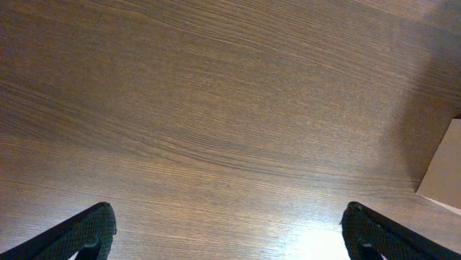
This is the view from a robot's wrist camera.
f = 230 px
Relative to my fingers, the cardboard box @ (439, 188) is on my right.
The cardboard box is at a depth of 35.5 cm.
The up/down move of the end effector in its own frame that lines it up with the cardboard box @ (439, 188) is 16.4 cm down.
